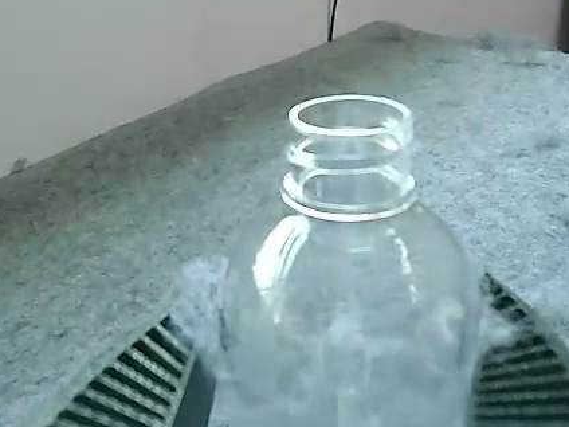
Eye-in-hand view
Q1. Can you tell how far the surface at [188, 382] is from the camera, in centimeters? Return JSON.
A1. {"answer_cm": 10.6}

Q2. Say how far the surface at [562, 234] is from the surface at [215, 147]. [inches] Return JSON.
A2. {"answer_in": 10.2}

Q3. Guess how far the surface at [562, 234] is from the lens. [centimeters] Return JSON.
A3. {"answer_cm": 36.7}

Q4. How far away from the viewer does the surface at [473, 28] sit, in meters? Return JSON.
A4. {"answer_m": 0.869}

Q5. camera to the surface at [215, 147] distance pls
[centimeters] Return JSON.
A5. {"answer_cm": 48.9}

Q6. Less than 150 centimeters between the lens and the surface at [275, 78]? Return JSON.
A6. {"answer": true}

